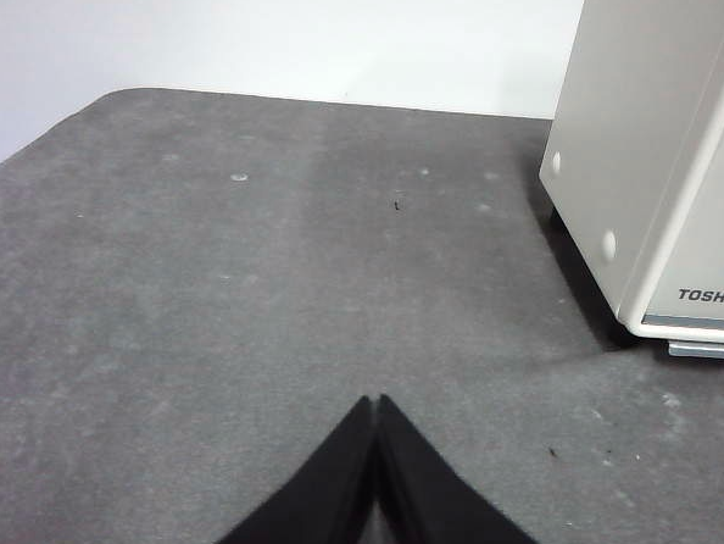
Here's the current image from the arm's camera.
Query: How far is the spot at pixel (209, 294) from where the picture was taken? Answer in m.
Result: Roughly 0.352 m.
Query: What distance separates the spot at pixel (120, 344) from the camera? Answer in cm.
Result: Roughly 30.8 cm.
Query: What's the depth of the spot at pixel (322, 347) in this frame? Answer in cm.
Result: Roughly 31.6 cm.
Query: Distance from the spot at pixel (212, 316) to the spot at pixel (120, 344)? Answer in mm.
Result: Roughly 52 mm.
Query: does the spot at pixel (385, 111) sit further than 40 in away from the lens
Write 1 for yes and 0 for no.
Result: 0
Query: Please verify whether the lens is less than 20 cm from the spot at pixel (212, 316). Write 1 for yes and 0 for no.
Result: 0
